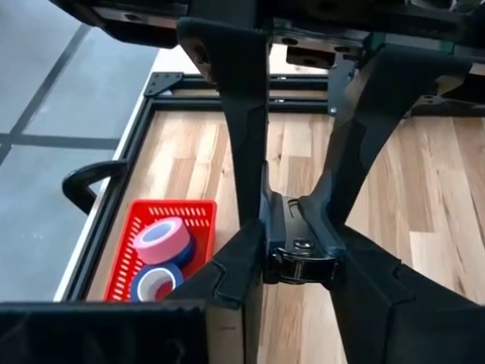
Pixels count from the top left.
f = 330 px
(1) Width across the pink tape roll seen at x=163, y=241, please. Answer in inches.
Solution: ~2.4 in.
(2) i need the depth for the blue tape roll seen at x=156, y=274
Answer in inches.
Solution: ~14.8 in.
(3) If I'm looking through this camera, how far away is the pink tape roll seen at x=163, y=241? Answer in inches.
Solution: ~14.4 in.
